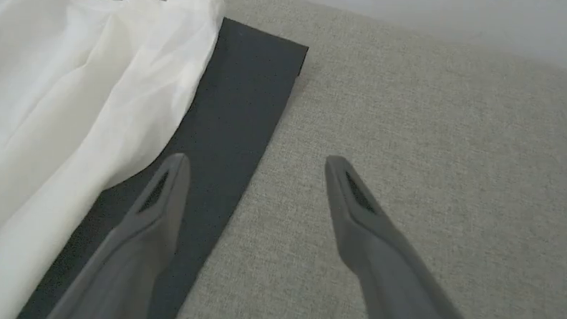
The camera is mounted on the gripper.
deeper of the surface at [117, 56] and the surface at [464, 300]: the surface at [117, 56]
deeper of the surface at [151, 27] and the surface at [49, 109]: the surface at [151, 27]
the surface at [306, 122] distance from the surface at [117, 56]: 0.143 metres
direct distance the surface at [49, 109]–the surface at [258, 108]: 0.134 metres
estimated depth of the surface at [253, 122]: 0.224 metres
